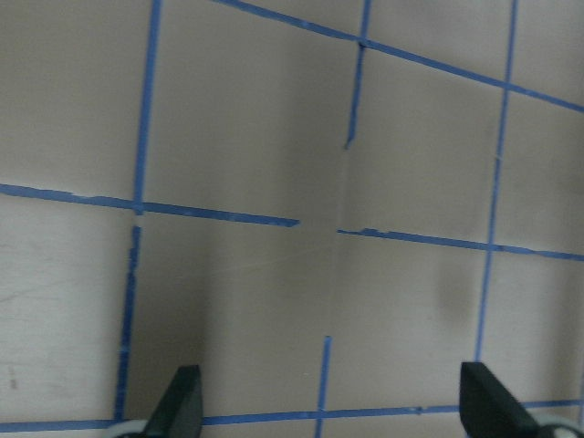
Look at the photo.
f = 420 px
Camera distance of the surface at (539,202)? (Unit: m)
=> Approx. 0.655 meters
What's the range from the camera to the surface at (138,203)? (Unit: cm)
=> Approx. 45.5 centimeters
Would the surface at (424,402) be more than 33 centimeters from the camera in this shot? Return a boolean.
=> True
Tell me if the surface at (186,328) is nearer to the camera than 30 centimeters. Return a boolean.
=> False
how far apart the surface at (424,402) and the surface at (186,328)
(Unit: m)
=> Approx. 0.356 meters
